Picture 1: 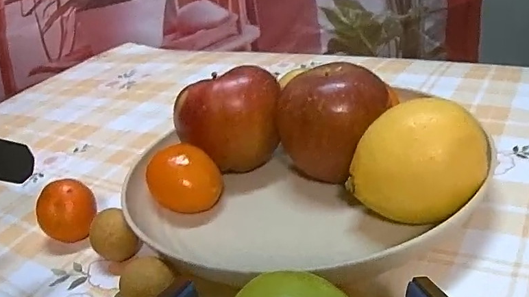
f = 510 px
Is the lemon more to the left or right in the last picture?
Right
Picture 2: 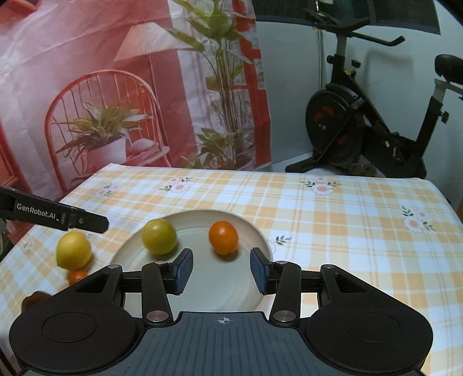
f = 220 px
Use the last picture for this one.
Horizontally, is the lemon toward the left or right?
Left
